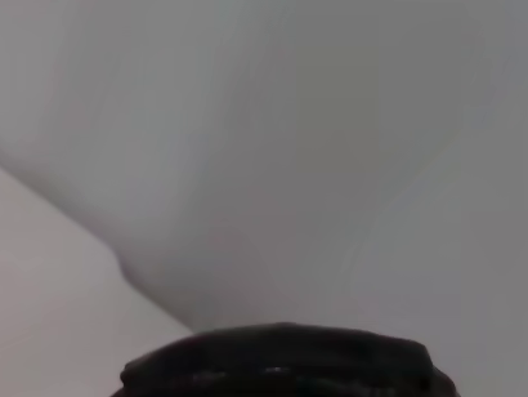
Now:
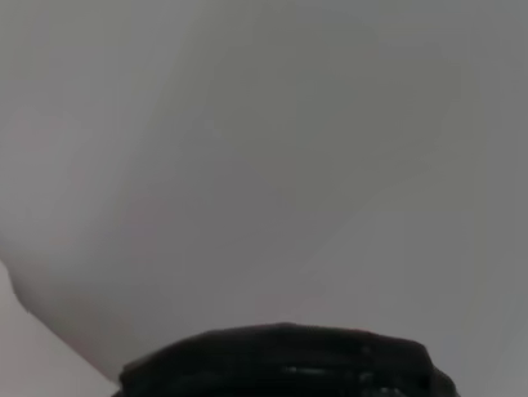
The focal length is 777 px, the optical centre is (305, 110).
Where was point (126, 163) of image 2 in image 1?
[202, 139]
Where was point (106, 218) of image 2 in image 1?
[191, 192]
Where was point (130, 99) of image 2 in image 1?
[198, 80]
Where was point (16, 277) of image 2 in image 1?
[123, 255]
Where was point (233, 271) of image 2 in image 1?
[308, 227]
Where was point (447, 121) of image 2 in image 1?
[488, 57]
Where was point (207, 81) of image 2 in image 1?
[263, 53]
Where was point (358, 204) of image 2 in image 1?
[413, 149]
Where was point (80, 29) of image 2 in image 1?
[147, 21]
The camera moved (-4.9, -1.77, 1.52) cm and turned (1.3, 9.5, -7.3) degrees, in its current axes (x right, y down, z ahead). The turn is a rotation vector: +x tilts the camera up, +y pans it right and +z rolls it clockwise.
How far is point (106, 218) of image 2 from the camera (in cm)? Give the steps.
Same point in image 1: (191, 192)
Lens distortion: small
With the camera's turn undone = (191, 192) rotated by (-1.3, -9.5, 7.3) degrees = (43, 189)
Disparity in x = 43 - 106 = -63 px
Pixels from centre = 43 - 305 = -262 px
Depth = (focal length × move right - pixels from centre × move ahead) / disparity = (777 × (-4.9) - (-262) × 1.52) / (-63) = (-3807.3 - (-398.24)) / (-63) = -3409.06 / (-63) = 54.1 cm
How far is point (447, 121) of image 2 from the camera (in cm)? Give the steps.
Same point in image 1: (488, 57)
Lens distortion: small
With the camera's turn undone = (488, 57) rotated by (-1.3, -9.5, 7.3) degrees = (360, 91)
Disparity in x = 360 - 447 = -87 px
Pixels from centre = 360 - 305 = 55 px
Depth = (focal length × move right - pixels from centre × move ahead) / disparity = (777 × (-4.9) - 55 × 1.52) / (-87) = (-3807.3 - 83.6) / (-87) = -3890.9 / (-87) = 44.7 cm
